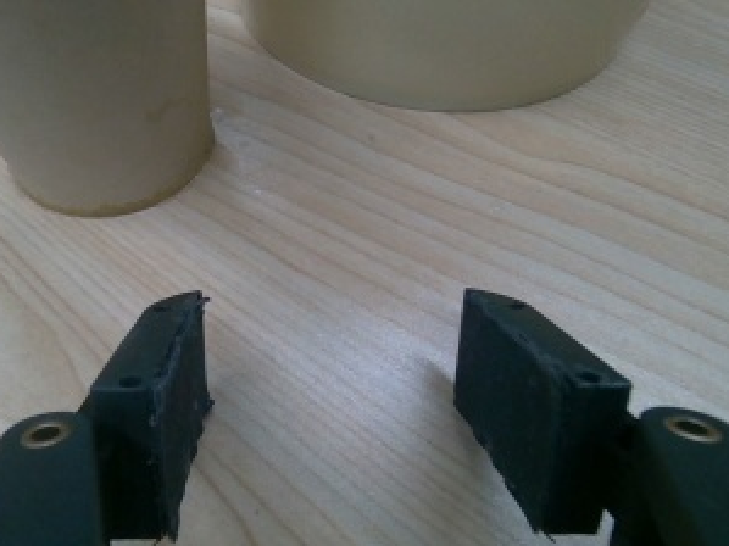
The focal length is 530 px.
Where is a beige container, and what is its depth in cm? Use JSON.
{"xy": [415, 54], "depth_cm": 14.0}
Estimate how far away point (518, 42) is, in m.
0.135
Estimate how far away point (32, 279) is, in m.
0.124
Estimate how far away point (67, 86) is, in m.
0.102
